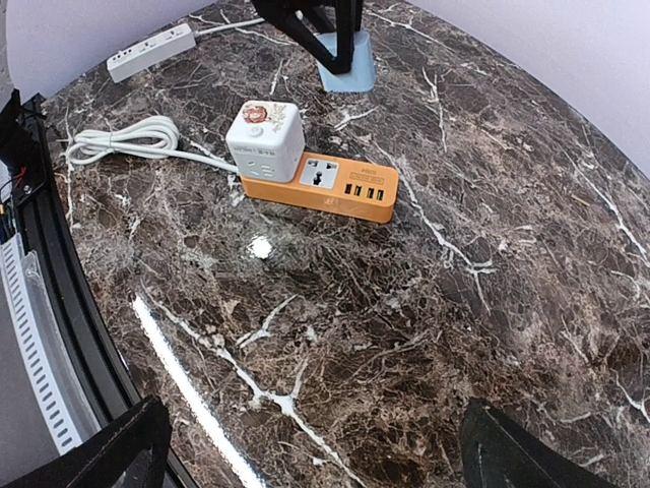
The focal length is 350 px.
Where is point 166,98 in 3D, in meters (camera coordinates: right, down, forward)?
(-0.223, -0.218, 0.456)

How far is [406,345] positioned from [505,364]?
100 millimetres

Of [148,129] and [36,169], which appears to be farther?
[36,169]

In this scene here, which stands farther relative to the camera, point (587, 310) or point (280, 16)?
point (587, 310)

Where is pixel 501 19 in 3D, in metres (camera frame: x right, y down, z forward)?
(0.324, -0.391, 0.460)

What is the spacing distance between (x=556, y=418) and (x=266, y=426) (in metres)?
0.28

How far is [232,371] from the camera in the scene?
0.954 feet

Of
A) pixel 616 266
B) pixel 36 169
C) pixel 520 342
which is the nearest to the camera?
pixel 520 342

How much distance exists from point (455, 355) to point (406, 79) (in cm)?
37.1

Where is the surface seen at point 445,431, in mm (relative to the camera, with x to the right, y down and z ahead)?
(113, 162, 259)

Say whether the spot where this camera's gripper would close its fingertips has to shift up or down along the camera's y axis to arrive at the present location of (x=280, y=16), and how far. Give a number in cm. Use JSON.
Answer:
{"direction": "up", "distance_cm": 19.7}

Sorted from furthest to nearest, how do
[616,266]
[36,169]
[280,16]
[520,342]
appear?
1. [36,169]
2. [616,266]
3. [520,342]
4. [280,16]

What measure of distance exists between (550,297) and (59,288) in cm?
54.7

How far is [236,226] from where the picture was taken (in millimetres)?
354

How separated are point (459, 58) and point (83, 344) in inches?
25.50

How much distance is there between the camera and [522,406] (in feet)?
0.86

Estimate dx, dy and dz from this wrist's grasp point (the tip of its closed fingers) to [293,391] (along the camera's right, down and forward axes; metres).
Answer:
(-0.020, 0.075, 0.188)

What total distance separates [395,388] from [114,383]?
26.7cm

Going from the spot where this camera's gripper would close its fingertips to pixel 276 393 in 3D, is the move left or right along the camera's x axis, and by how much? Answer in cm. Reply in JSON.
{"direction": "left", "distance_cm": 3.4}

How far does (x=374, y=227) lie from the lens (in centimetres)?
34.7

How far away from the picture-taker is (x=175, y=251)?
0.34 m

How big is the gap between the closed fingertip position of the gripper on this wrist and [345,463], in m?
0.21

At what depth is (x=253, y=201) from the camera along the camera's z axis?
36.7 cm

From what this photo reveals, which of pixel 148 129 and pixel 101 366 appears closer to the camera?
pixel 101 366

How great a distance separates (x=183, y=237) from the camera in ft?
1.15

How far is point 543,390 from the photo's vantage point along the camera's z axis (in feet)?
0.87

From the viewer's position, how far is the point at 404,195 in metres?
0.36
